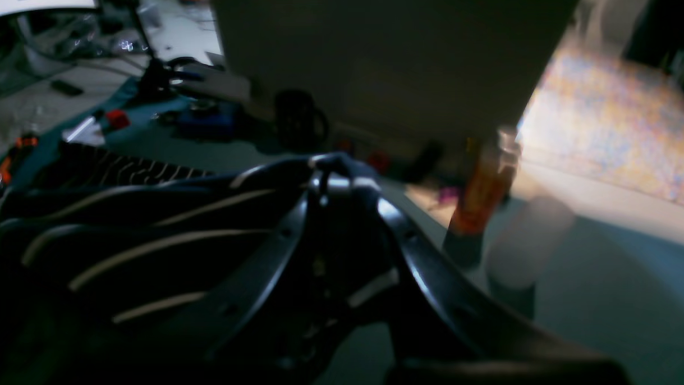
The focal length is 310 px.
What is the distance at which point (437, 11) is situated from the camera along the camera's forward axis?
56.5 cm

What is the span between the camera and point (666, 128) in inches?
35.01

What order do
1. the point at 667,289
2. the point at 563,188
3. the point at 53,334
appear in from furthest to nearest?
the point at 563,188, the point at 667,289, the point at 53,334

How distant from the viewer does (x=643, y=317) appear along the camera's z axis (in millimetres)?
456

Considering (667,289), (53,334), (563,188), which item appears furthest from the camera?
(563,188)

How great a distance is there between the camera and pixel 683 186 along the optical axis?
70.6cm

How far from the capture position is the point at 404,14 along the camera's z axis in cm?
58.2

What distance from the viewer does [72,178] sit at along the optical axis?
0.563 m

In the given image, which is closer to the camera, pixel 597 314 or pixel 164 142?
pixel 597 314

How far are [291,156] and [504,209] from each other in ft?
1.438

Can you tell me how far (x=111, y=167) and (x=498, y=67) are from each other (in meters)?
0.758

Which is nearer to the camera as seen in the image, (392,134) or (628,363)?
(628,363)

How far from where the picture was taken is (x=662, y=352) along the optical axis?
421mm

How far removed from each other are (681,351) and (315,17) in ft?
2.734

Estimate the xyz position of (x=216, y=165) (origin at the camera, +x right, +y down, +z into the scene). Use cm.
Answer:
(-24.7, -5.3, 61.0)

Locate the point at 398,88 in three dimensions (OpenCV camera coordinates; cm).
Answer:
(12.4, -22.7, 67.3)

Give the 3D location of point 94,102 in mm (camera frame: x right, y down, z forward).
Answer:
(-596, -216, 749)

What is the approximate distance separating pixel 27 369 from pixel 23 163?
1.397ft

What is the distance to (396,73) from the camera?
2.141 ft

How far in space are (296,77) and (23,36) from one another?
77.0 cm

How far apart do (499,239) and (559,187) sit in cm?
29.5

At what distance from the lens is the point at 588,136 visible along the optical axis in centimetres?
80.7
